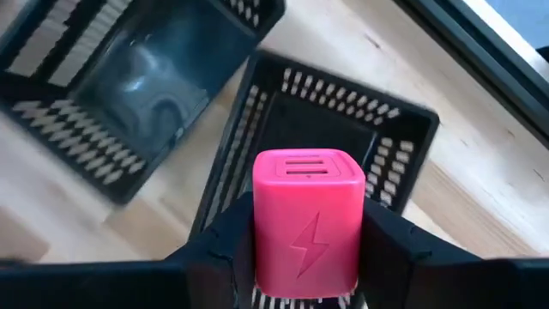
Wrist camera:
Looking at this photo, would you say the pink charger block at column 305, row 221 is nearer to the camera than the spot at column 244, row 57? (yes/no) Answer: yes
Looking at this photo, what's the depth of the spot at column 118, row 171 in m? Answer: I'd estimate 0.176 m.
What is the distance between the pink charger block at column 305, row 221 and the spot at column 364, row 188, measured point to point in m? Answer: roughly 0.019 m
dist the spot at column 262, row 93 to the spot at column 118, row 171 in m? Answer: Just about 0.105 m.
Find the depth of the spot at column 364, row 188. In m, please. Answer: Somewhere near 0.078 m.
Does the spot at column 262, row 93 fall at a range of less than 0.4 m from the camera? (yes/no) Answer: yes
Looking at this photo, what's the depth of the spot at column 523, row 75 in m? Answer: About 0.189 m.
